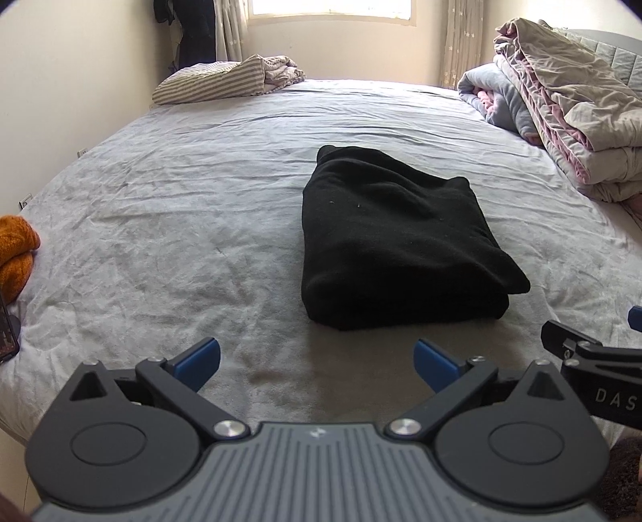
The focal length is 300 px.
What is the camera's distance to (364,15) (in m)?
1.81

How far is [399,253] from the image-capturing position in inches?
10.03

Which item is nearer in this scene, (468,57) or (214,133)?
(214,133)

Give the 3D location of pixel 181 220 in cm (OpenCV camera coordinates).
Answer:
(-20.7, -7.5, 41.9)

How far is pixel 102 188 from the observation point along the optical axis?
0.53 m

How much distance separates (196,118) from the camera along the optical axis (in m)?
0.90

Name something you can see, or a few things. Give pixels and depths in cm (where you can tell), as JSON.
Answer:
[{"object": "thick folded rectangular garment", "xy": [398, 236], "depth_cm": 27.9}, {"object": "orange knitted garment", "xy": [16, 252]}, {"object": "wrinkled grey bedsheet", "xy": [168, 208], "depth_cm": 44.5}]

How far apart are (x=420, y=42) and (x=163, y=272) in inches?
108.24

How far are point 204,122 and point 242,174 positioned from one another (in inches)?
19.41

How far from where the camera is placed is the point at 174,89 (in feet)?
3.55

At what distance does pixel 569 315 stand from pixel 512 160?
52.2 centimetres

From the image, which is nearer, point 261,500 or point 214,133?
point 261,500

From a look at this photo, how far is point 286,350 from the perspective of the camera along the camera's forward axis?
0.26 meters

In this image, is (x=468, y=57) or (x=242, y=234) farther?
(x=468, y=57)

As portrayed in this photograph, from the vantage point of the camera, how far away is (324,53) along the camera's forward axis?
6.820ft

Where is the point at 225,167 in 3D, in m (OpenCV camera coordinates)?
(-0.184, -0.205, 0.551)

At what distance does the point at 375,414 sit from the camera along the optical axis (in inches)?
8.53

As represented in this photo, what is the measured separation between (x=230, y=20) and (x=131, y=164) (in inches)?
81.72
